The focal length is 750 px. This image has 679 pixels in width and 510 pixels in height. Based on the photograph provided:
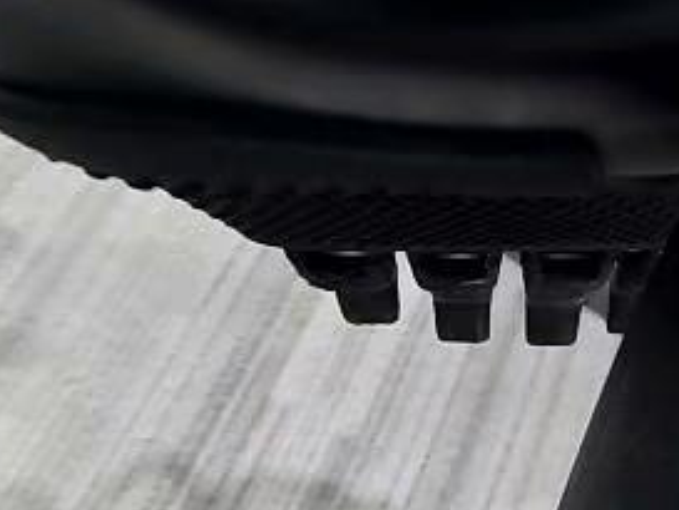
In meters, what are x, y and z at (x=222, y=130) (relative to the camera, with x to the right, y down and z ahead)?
(-0.009, -0.010, 0.072)

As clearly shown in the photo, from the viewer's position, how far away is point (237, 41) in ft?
0.211

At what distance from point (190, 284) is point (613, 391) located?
54.7 centimetres

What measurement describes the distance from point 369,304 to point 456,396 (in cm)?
46.6

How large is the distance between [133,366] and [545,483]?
32.8 cm

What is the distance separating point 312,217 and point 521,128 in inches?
1.37

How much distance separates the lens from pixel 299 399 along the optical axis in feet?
1.934

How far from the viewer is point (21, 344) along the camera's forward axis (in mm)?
579

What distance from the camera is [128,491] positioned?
21.43 inches

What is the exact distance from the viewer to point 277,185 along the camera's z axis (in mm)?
80

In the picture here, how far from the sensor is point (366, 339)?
2.029 ft

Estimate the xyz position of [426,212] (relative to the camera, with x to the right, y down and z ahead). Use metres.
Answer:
(0.010, -0.005, 0.092)

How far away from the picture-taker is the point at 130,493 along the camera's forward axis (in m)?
0.544

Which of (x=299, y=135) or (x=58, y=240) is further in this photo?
(x=58, y=240)

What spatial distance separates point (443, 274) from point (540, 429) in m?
0.499

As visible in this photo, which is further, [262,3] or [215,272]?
[215,272]

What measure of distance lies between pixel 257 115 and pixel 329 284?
0.082m

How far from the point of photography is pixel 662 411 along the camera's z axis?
78 millimetres

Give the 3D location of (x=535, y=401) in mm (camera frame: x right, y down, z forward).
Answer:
(165, 124, 621)

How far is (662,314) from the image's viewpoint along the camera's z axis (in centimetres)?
7.8
